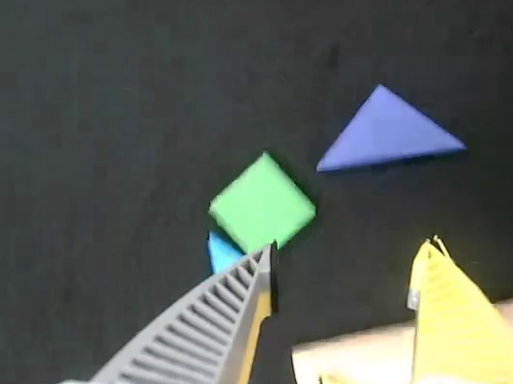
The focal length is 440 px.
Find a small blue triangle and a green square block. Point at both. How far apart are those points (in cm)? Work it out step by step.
Small blue triangle: at (225, 250), depth ≈ 20.1 cm
Green square block: at (262, 206), depth ≈ 19.8 cm
Difference across the image ≈ 2.7 cm
Depth difference = 20.1 - 19.8 = 0.3 cm
Distance = sqrt(difference across the image^2 + depth difference^2) = sqrt(2.7^2 + 0.3^2) = 2.7 cm
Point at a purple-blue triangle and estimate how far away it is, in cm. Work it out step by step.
Location: (387, 132)
Opposite edges: (379, 84), (391, 161)
Size in pixels = sqrt((391 - 379)^2 + (161 - 84)^2) = 78 px
Real size ≈ 3.6 cm
Depth = focal length * real size / size in pixels = 440 * 3.6 / 78 = 20.3 cm
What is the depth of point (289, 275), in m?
0.198
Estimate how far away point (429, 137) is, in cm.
19.9
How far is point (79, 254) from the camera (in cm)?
20.6
